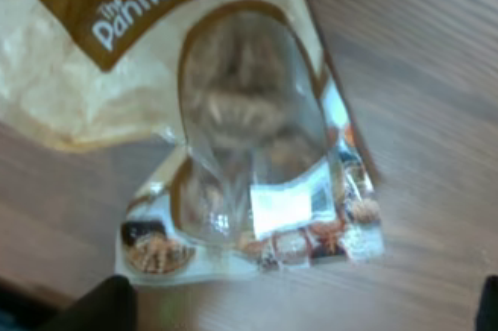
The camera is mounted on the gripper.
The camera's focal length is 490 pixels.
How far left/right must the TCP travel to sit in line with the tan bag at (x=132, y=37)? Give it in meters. 0.075 to the left
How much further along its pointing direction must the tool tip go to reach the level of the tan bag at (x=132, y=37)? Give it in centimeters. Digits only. 14.6
